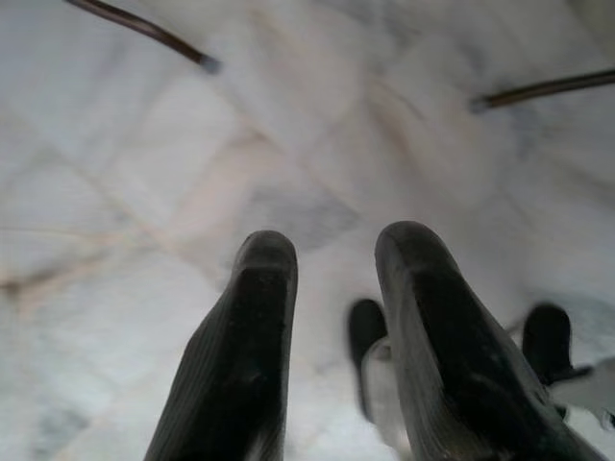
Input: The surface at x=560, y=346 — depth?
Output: 58.2 cm.
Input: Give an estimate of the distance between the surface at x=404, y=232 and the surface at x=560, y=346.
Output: 62.7 cm.
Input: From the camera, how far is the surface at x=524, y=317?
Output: 65.0 cm.
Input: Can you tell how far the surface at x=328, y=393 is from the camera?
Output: 63.8 cm.
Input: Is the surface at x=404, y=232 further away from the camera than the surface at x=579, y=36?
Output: No.
